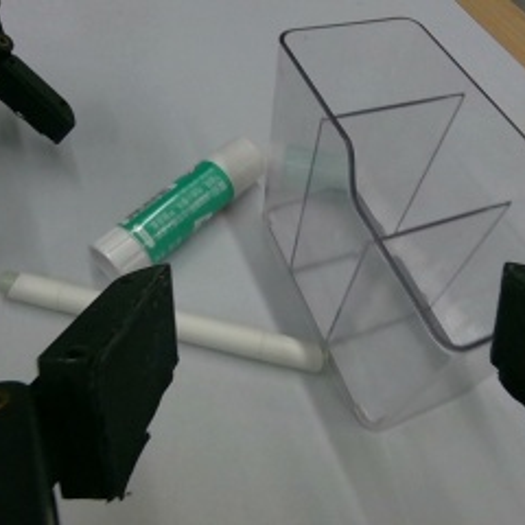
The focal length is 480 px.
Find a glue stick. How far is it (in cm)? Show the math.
Position in the image: (158, 226)
Edges: (165, 190), (196, 230)
Size in the image = √((196 - 165)² + (230 - 190)²) = 51 px
True size ≈ 2.3 cm
Depth = focal length · true size / size in the image = 480 · 2.3 / 51 = 21.6 cm
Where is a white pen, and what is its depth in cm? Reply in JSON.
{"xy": [36, 289], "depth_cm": 20.5}
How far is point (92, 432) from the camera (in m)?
0.07
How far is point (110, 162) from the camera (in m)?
0.26
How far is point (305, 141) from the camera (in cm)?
17.3
